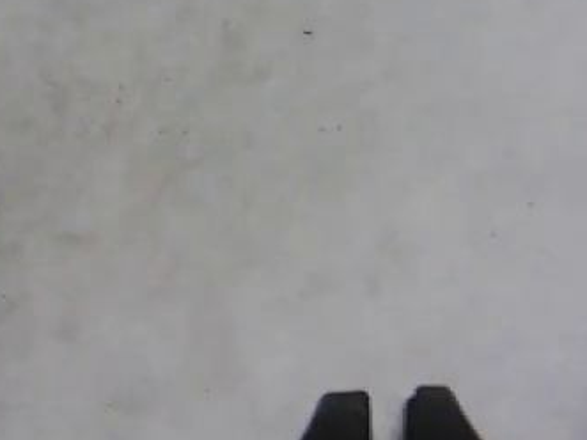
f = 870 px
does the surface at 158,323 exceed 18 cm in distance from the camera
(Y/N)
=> Y.
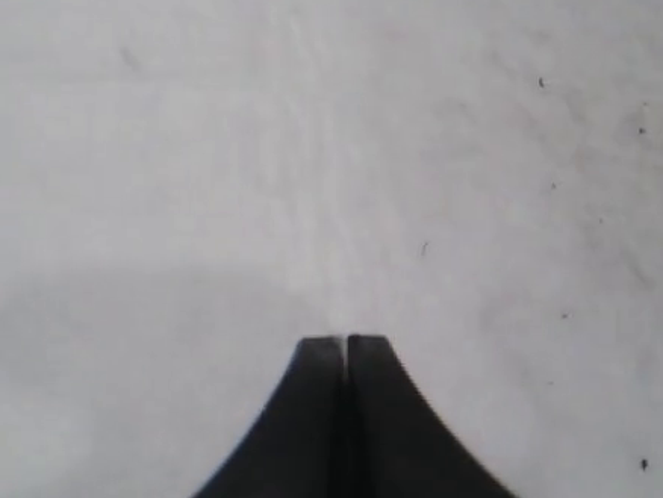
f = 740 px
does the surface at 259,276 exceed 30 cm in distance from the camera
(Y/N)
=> N.
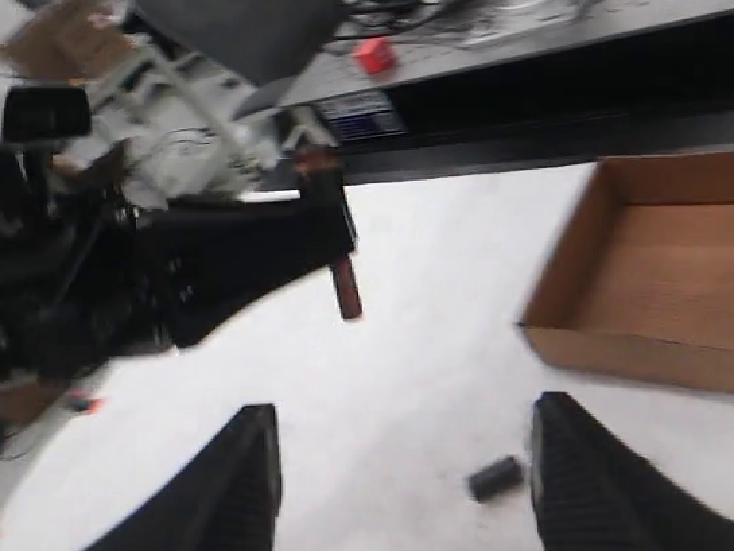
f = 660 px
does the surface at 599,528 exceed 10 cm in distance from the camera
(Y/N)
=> N.
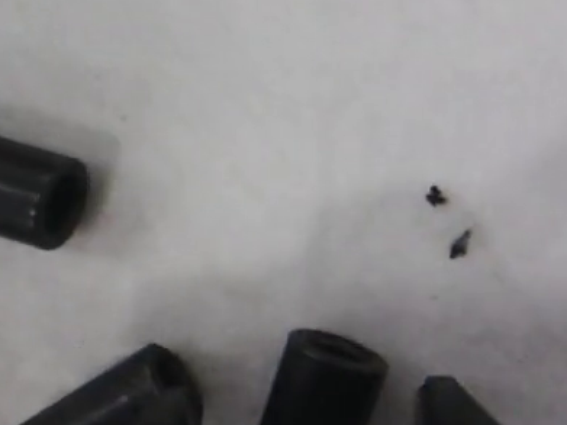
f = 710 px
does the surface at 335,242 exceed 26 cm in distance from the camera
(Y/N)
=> N.
